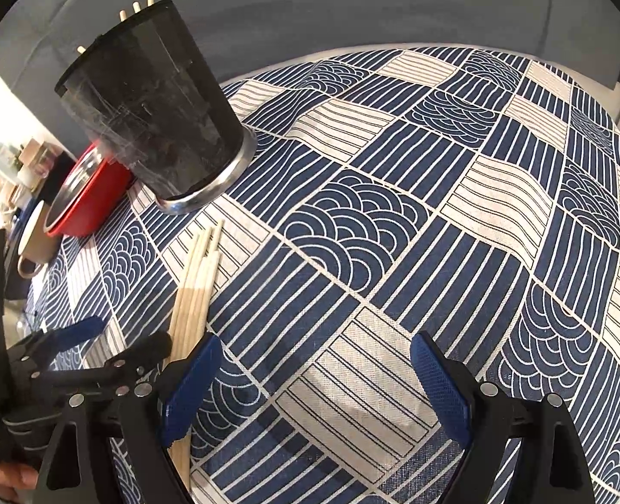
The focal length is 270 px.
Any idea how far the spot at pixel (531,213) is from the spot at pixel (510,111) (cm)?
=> 13.1 centimeters
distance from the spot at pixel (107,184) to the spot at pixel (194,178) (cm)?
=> 14.1 centimeters
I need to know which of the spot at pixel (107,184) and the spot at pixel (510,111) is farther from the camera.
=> the spot at pixel (107,184)
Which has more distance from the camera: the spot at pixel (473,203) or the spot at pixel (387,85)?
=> the spot at pixel (387,85)
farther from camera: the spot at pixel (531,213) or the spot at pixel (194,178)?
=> the spot at pixel (194,178)
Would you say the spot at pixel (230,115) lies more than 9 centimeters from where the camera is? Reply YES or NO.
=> YES
